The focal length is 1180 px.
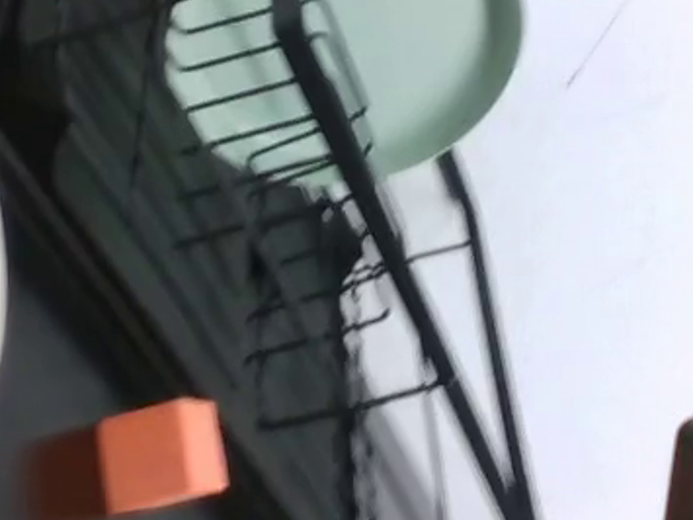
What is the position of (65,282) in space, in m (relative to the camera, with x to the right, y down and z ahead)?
(-0.113, 0.009, 0.472)

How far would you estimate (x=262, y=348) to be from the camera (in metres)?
0.670

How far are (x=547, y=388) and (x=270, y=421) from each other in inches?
18.40

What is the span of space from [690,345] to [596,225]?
0.565 ft

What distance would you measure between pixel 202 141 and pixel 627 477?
2.226ft

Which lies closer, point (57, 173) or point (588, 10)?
point (57, 173)

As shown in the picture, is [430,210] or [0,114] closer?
[0,114]

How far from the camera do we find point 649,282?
0.968m

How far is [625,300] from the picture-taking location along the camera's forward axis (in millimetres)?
981

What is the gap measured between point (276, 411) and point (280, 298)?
80 mm

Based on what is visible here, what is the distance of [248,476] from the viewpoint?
59.3 cm

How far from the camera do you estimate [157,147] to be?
58.9 centimetres

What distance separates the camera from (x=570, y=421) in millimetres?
1096

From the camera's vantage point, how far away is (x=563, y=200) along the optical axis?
0.903 metres

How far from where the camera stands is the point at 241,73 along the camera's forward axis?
0.652 metres

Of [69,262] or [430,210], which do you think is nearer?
[69,262]

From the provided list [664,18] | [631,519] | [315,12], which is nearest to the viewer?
[315,12]

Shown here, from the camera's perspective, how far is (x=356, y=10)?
64.5cm

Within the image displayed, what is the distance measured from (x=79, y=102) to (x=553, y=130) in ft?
1.444

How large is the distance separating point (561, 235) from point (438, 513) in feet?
1.016

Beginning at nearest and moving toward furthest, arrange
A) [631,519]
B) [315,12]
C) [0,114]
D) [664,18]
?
[0,114] → [315,12] → [664,18] → [631,519]

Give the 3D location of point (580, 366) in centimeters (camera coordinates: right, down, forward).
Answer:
(20.4, 9.2, 104.2)

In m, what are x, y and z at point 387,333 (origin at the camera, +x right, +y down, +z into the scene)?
(0.034, 0.061, 0.991)
